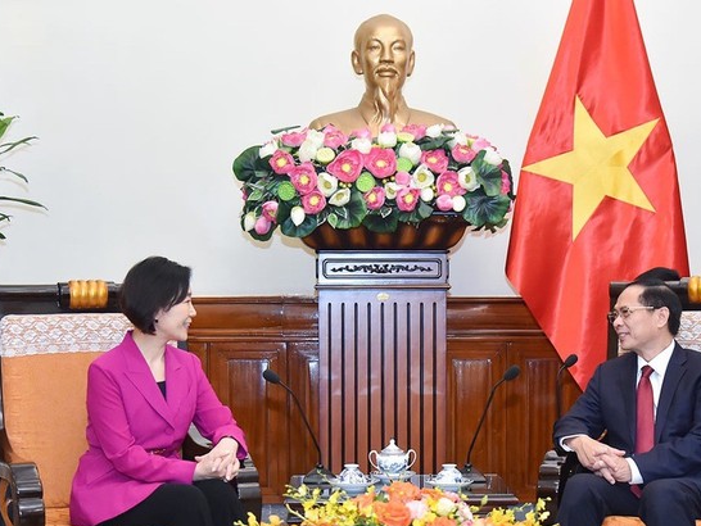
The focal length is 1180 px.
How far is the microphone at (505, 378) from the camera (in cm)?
320.7
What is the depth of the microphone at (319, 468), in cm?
323.8
